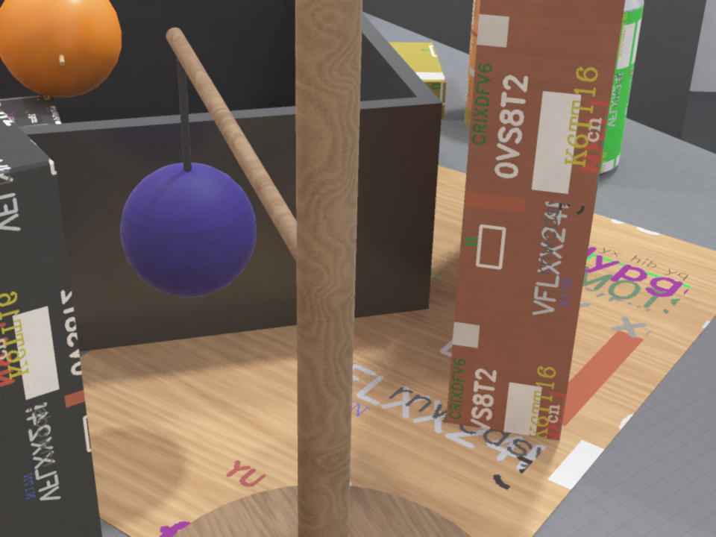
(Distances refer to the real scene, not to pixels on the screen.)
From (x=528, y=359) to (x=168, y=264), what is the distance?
0.16 metres

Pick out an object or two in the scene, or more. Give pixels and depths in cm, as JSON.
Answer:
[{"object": "ball", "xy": [188, 230], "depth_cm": 42.8}]

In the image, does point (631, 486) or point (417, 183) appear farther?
point (417, 183)

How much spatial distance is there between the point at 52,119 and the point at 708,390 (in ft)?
1.27

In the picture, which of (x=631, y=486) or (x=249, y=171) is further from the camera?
(x=631, y=486)

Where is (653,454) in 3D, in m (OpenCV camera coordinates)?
(0.134, 0.085, 0.491)

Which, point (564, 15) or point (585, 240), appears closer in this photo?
point (564, 15)

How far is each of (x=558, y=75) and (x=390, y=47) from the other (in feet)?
0.68

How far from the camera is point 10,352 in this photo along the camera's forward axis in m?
0.27

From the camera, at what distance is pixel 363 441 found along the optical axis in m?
0.49

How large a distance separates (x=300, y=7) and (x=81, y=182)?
26.1cm

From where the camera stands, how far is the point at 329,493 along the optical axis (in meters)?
0.35

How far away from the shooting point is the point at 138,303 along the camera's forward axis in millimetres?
545

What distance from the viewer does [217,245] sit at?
1.421 ft

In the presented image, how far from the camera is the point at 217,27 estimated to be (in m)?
0.78

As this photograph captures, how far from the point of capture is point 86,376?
53.2cm

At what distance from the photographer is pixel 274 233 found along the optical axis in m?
0.55

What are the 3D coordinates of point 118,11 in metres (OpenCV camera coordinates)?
(-0.168, -0.180, 0.759)
